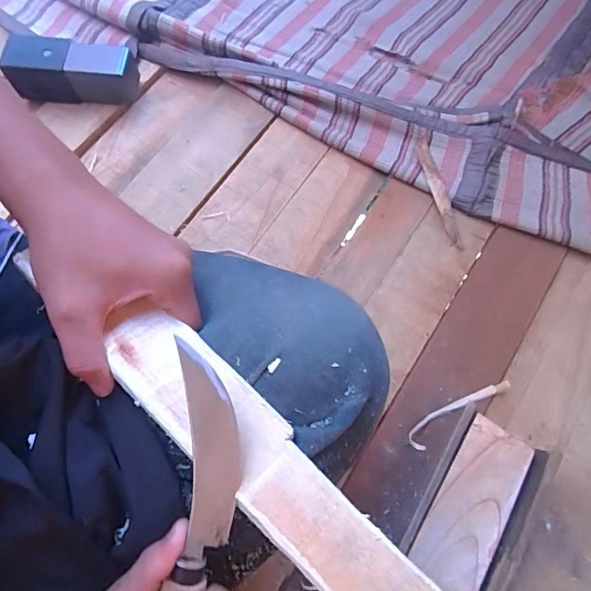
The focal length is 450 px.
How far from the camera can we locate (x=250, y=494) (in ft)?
0.754

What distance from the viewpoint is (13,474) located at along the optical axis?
232mm

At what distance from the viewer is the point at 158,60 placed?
2.057ft

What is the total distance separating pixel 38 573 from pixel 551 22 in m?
0.917

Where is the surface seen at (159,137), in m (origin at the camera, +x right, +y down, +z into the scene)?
(-0.184, -0.214, 0.598)

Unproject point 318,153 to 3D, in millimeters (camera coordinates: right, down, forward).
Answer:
(31, -190, 598)

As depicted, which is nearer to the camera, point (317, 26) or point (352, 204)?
point (352, 204)

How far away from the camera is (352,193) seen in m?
0.579

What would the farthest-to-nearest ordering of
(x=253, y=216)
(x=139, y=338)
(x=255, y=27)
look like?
(x=255, y=27)
(x=253, y=216)
(x=139, y=338)

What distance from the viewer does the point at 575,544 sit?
1.453ft

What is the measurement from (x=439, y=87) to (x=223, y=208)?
35.8 cm

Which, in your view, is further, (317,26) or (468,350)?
(317,26)

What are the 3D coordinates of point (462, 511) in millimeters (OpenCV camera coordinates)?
(152, 197, 411)

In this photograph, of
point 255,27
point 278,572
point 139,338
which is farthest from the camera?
point 255,27

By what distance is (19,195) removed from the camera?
232 millimetres

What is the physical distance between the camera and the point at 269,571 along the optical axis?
0.427 m

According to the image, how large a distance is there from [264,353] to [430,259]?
345 millimetres

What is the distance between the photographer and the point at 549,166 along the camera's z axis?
0.579 metres

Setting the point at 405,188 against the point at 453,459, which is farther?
the point at 405,188

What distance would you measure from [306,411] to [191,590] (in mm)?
107

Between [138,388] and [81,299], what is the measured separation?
0.057 meters

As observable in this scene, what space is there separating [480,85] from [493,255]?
0.263 metres

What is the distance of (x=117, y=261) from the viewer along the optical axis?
248mm
